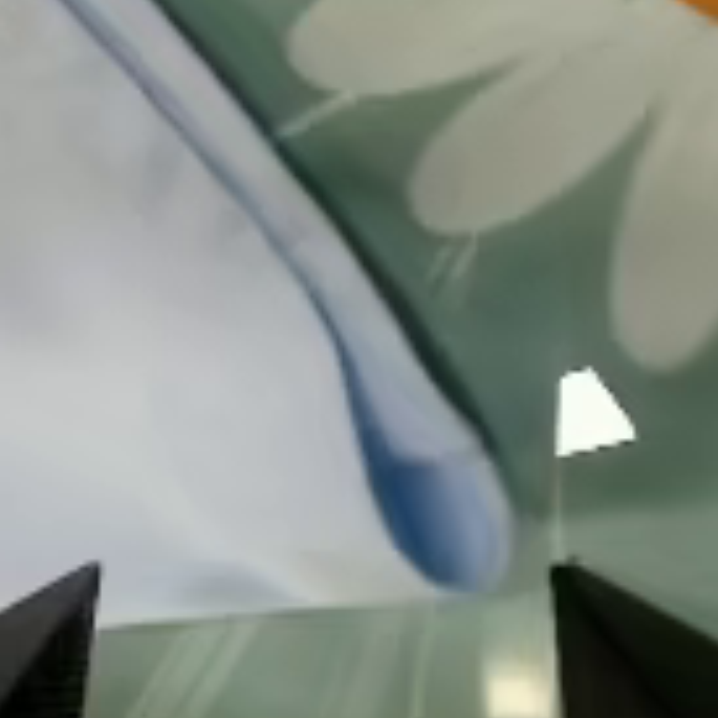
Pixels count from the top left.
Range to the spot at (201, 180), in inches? approximately 6.9 inches
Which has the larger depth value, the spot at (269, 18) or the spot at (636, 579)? the spot at (636, 579)
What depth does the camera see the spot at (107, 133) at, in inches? approximately 6.9 inches
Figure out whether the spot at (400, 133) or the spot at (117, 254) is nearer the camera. the spot at (400, 133)
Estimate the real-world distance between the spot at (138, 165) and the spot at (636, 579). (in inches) approximately 4.1 inches
